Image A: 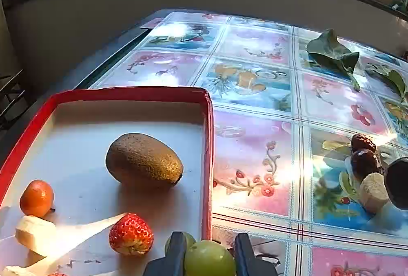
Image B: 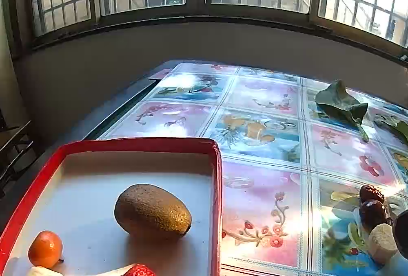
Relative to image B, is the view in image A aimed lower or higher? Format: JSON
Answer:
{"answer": "lower"}
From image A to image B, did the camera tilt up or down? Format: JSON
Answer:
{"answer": "up"}
